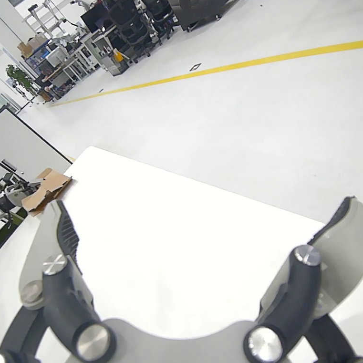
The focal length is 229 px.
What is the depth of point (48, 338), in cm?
36.0
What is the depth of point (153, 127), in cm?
200.1
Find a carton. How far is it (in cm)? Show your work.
Pixel: (46, 189)
Edge pixels: (24, 209), (60, 173)
Apparent span = √((60 - 24)² + (209 - 173)²) = 51 px
True span ≈ 14.7 cm
Distance = focal length · true span / apparent span = 229 · 14.7 / 51 = 66.0 cm
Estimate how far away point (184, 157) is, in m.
1.528
